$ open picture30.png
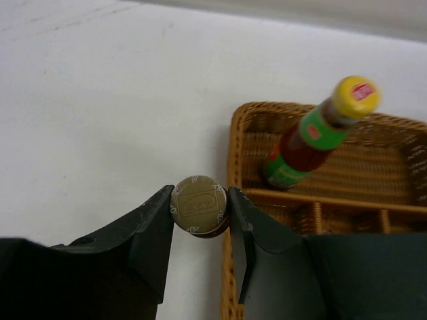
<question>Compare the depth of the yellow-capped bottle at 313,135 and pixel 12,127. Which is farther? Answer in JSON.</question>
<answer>{"answer": "pixel 12,127"}</answer>
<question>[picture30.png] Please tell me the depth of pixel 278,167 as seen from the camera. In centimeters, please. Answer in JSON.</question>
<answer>{"answer_cm": 30.6}</answer>
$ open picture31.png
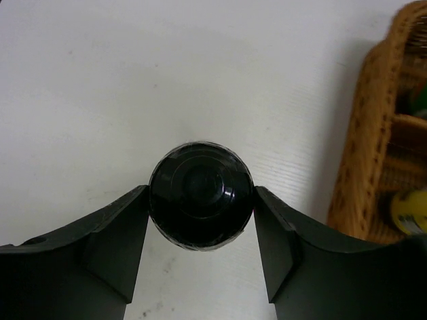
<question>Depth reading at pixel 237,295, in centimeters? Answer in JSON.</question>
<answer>{"answer_cm": 24.9}</answer>
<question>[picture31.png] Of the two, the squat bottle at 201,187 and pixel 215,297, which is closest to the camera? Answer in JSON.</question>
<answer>{"answer": "squat bottle at 201,187"}</answer>
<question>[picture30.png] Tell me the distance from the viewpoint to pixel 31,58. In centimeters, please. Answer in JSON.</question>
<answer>{"answer_cm": 41.0}</answer>
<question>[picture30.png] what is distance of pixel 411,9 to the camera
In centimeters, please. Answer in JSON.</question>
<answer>{"answer_cm": 49.0}</answer>
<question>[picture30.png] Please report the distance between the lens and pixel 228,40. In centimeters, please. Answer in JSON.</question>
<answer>{"answer_cm": 46.6}</answer>
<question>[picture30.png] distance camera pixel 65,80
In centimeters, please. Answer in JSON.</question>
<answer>{"answer_cm": 40.1}</answer>
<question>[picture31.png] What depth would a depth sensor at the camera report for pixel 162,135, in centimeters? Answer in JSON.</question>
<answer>{"answer_cm": 27.7}</answer>
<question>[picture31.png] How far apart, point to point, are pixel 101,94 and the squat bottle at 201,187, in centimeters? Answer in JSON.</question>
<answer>{"answer_cm": 21.1}</answer>
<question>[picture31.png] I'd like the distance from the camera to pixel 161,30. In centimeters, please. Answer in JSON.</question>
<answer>{"answer_cm": 30.1}</answer>
